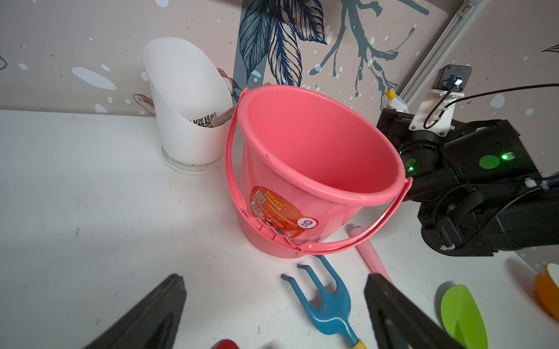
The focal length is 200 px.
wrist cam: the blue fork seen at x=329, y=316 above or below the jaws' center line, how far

17.9 cm down

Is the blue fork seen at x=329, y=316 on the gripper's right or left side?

right

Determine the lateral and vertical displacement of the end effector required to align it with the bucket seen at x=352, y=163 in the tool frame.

12.3 cm to the right; 4.5 cm down

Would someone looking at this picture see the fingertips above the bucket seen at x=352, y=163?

no

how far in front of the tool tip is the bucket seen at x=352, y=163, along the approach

about 22.5 cm

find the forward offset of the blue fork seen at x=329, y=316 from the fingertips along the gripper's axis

about 8.1 cm

